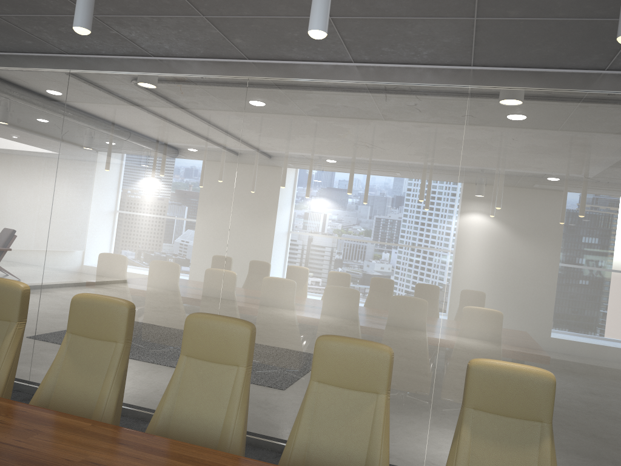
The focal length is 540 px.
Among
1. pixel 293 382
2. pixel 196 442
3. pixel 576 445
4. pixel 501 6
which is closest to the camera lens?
pixel 196 442

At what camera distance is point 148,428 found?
302cm

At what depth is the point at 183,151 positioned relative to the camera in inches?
204

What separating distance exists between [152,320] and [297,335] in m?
1.46

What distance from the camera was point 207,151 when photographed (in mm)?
5112

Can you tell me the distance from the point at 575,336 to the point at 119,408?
132 inches

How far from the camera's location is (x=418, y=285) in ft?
14.9

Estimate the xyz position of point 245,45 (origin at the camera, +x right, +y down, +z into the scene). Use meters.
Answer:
(-0.56, -1.61, 4.64)

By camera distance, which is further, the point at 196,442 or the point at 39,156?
the point at 39,156

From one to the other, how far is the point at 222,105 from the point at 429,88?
191 cm

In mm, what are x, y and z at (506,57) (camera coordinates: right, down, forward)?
(1523, -1362, 4188)

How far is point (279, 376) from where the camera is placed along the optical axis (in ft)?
15.8

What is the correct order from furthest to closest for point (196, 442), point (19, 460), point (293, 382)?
point (293, 382) > point (196, 442) > point (19, 460)

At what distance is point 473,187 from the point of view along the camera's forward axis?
4.45 metres

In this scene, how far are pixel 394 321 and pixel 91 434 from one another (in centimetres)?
272

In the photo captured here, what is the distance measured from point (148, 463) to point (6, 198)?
451cm

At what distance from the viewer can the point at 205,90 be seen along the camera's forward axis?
5151 millimetres

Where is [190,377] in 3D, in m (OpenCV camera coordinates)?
(-0.69, 0.83, 3.08)

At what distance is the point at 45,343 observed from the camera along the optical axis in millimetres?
5493

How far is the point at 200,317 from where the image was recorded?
3119 millimetres

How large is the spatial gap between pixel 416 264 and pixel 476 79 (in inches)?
63.4

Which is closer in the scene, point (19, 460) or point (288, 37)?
point (19, 460)

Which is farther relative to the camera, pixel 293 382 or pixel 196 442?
pixel 293 382
